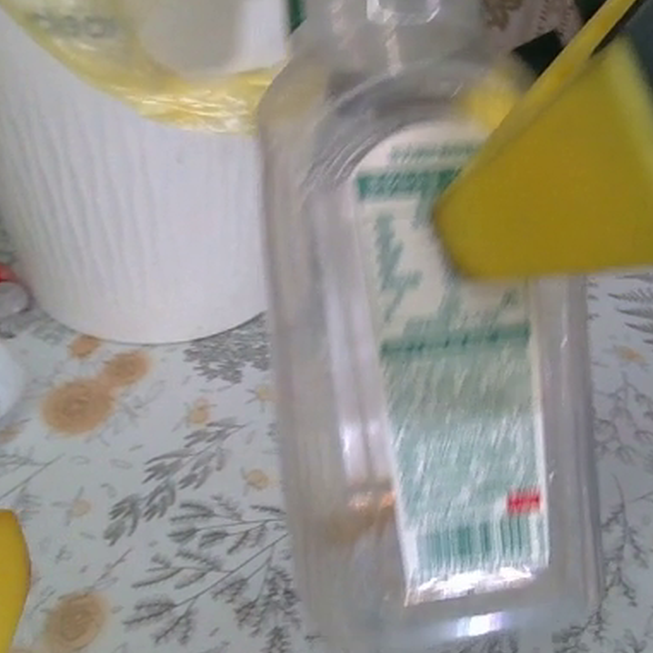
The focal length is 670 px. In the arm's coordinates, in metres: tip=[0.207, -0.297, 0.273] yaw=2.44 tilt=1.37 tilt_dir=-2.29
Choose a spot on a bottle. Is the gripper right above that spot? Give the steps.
Bottle: pixel (434, 412)
Spot straight below the gripper: (344, 641)
Offset right in the image ≈ 0.013 m
Offset up in the image ≈ 0.024 m
Image right, in the arm's axes = (cos(yaw), sin(yaw)) = (cos(2.44), sin(2.44)) = (-0.764, 0.645)
Image up, in the arm's axes = (-sin(yaw), cos(yaw)) = (-0.645, -0.764)
Move = offset right * image right + offset up * image up = 0.013 * (-0.764, 0.645) + 0.024 * (-0.645, -0.764) = (-0.025, -0.010) m
Goal = tip + move = (0.207, -0.297) + (-0.025, -0.010) = (0.182, -0.307) m
Length of the move = sqrt((-0.025)^2 + (-0.010)^2) = 0.027 m
Lined up (within 0.02 m)? 0.027 >= 0.02, so no
